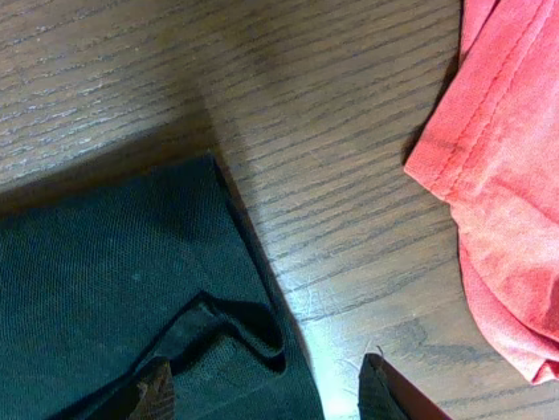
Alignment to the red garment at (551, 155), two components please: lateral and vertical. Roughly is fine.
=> Right 11 cm, up 3 cm
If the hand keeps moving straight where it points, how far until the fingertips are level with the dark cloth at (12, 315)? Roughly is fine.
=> About 6 cm
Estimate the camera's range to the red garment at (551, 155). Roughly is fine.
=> About 16 cm
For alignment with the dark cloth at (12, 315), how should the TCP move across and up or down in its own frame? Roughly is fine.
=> Left 9 cm, down 2 cm
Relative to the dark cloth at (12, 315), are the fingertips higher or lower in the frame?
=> Lower
